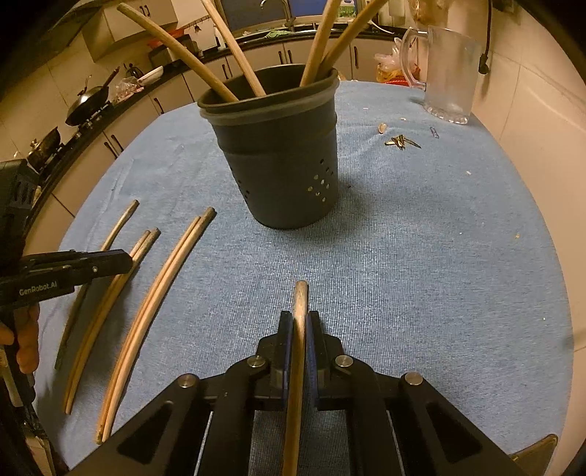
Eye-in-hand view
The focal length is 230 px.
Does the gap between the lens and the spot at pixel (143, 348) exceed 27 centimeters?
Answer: no
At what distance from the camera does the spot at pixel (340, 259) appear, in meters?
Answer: 0.146 meters
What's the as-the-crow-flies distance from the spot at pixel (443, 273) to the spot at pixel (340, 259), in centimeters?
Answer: 7.3 centimeters
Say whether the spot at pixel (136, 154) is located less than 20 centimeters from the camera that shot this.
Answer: no
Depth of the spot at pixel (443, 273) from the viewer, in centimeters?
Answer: 12.9 centimeters
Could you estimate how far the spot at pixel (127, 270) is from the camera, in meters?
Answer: 0.160 meters
